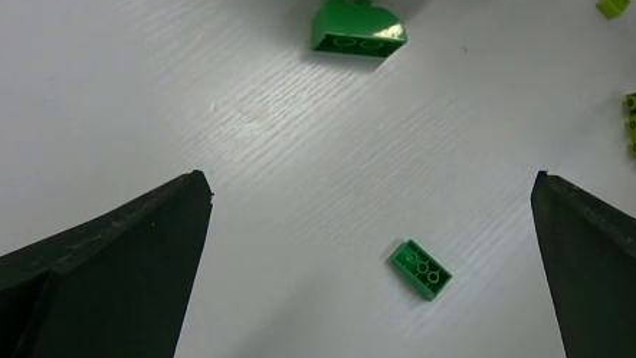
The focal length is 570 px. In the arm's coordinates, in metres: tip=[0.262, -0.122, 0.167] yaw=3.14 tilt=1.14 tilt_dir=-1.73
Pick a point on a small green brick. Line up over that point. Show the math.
Small green brick: pixel (415, 265)
Spot straight below the gripper: (280, 225)
Error right in the image: about 0.076 m
Error up in the image: about -0.023 m
Image right, in the arm's axes = (cos(yaw), sin(yaw)) = (cos(3.14), sin(3.14)) = (-1.000, 0.002)
Image up, in the arm's axes = (-sin(yaw), cos(yaw)) = (-0.002, -1.000)
Move = error right * image right + error up * image up = 0.076 * (-1.000, 0.002) + (-0.023) * (-0.002, -1.000) = (-0.076, 0.023) m
Goal = tip + move = (0.262, -0.122) + (-0.076, 0.023) = (0.186, -0.099) m
Length of the move = sqrt((-0.076)^2 + 0.023^2) = 0.079 m
Lined up before the move (within 0.02 m)? 0.079 >= 0.02, so no
